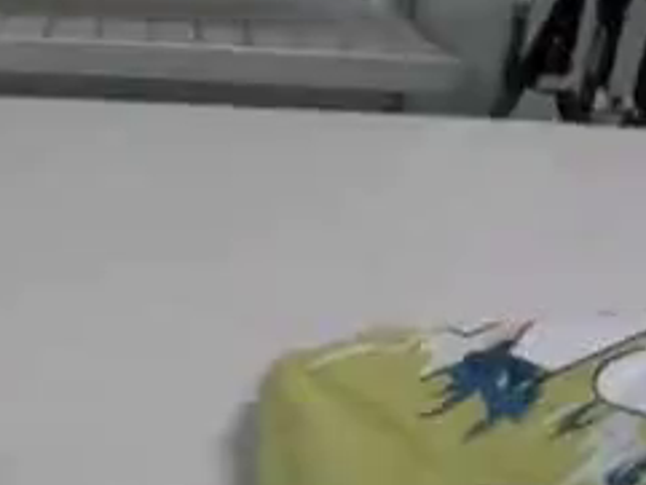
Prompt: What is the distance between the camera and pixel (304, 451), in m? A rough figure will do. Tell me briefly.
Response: Looking through the camera, pixel (304, 451) is about 0.25 m away.

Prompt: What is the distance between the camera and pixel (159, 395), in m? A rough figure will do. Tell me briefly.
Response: Looking through the camera, pixel (159, 395) is about 0.28 m away.

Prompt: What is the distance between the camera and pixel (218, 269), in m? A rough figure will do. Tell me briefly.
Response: Looking through the camera, pixel (218, 269) is about 0.37 m away.

